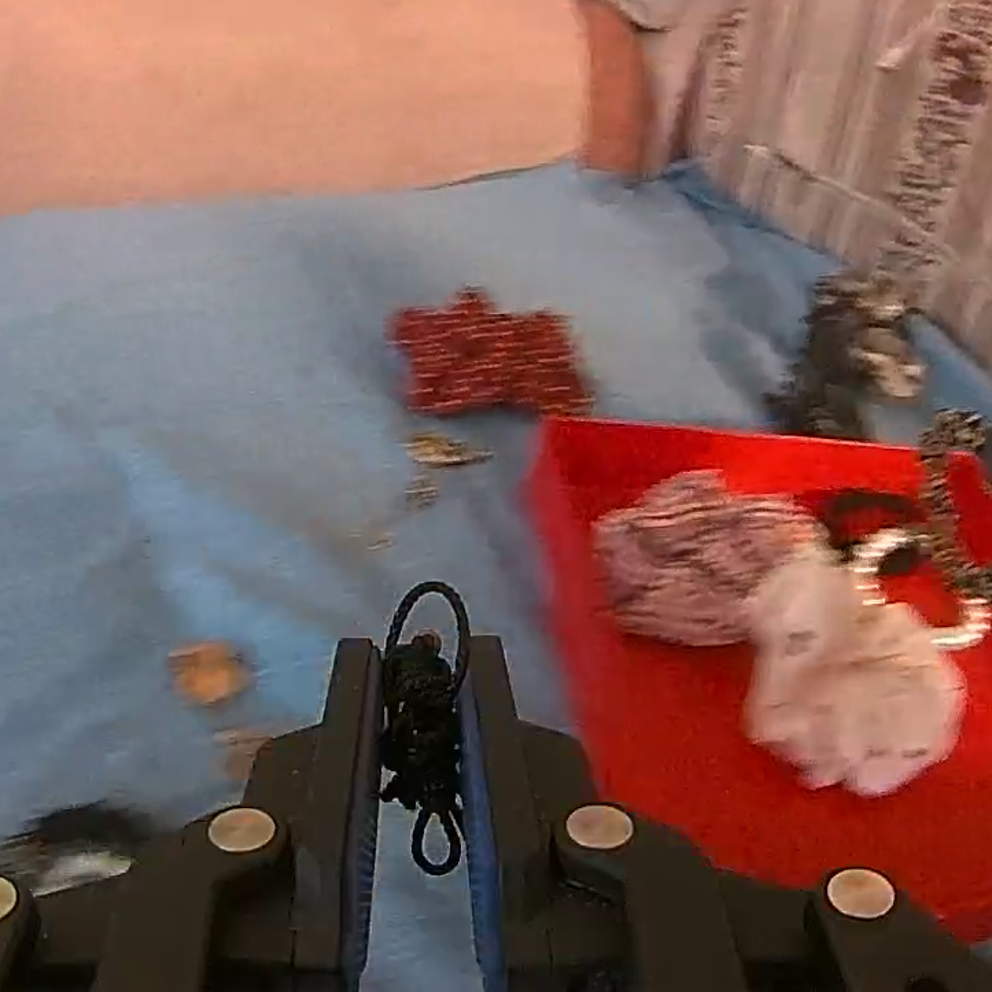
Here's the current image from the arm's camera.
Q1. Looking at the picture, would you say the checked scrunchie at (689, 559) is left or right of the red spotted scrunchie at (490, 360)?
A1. Right

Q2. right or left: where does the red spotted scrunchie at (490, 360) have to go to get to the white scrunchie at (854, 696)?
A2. Right

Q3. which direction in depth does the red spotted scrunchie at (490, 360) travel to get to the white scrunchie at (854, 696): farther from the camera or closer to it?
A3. Closer

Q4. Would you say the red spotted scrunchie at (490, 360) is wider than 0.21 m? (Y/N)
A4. N

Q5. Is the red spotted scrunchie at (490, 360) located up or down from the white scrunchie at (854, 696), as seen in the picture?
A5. Up

